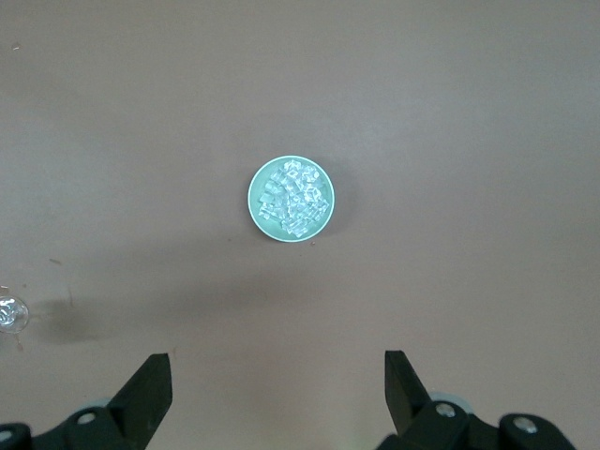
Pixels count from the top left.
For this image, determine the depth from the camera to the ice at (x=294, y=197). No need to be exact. I'd say 0.58 m.
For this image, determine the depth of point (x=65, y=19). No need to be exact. I'd say 0.58 m.
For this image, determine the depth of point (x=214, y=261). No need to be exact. I'd say 0.63 m.
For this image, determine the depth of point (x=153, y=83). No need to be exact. I'd say 0.59 m.
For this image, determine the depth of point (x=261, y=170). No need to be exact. I'd say 0.56 m.
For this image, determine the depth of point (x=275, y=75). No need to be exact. I'd say 0.59 m.
